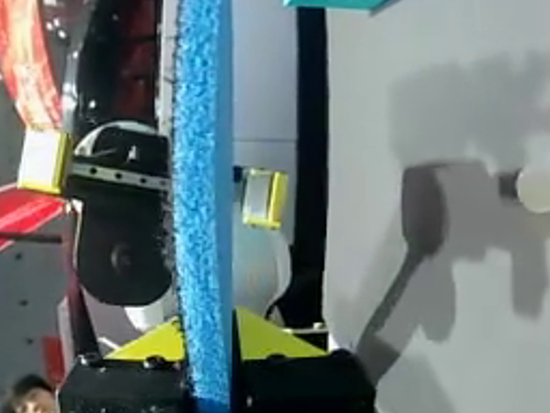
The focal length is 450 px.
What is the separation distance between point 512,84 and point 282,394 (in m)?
0.368

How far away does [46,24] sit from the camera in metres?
5.512

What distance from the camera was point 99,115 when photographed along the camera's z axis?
8.247 feet

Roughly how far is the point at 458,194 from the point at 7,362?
7.400 meters

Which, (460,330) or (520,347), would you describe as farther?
(460,330)

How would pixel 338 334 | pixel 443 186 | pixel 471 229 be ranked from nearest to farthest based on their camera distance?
1. pixel 471 229
2. pixel 443 186
3. pixel 338 334

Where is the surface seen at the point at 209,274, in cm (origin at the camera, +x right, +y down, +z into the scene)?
(-1.0, 1.1, 7.1)

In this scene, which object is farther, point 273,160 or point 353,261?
point 273,160

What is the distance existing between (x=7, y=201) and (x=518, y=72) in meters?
7.223

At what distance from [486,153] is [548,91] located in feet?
0.345

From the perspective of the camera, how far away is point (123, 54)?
249.1cm

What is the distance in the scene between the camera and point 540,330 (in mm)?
322

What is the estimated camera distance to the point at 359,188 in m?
0.785

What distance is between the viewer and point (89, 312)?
8.697 feet

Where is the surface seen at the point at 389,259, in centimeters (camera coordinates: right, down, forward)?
(16.9, 7.9, 65.2)

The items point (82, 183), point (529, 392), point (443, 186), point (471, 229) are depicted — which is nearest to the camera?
point (82, 183)

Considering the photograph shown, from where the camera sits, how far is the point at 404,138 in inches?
23.16

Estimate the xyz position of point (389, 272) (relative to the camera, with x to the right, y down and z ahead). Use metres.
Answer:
(0.170, 0.098, 0.655)

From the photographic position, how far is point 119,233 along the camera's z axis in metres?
0.262

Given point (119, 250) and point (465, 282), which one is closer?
point (119, 250)

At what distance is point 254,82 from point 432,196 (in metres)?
2.161

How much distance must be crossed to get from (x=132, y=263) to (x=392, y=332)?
1.567ft

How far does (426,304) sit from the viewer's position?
535 mm
